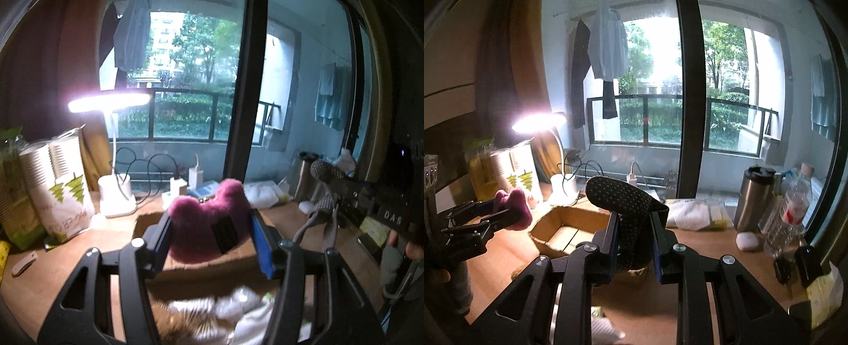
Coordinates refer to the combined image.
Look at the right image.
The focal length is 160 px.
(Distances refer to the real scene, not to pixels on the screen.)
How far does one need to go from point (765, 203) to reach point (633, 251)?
369 millimetres

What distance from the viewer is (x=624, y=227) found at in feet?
0.355

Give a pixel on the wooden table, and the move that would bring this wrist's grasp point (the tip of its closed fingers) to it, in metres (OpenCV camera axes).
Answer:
(713, 242), offset (0.192, 0.131, 0.211)

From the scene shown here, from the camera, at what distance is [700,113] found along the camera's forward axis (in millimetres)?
444

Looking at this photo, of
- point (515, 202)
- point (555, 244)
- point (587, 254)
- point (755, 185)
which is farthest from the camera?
point (555, 244)

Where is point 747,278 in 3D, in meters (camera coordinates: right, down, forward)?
(0.050, 0.046, 0.047)

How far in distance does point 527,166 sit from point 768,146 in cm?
225.7

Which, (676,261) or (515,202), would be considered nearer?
(676,261)

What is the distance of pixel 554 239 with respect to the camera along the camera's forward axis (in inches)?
14.04

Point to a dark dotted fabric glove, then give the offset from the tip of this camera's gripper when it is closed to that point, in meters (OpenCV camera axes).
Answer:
(619, 196), offset (-0.010, -0.022, -0.028)

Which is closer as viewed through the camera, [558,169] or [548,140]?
[548,140]

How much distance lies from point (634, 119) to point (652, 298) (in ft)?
1.857

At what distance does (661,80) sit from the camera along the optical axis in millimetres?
500

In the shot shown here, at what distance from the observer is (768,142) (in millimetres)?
1469

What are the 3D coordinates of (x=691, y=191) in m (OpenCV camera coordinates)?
(0.205, 0.063, 0.553)

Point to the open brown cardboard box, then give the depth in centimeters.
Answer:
(567, 233), 37.7 centimeters

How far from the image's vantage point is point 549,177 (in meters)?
0.599

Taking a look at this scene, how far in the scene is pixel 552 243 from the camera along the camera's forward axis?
1.125ft

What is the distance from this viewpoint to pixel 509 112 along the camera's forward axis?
1.447 ft

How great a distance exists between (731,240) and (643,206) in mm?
356
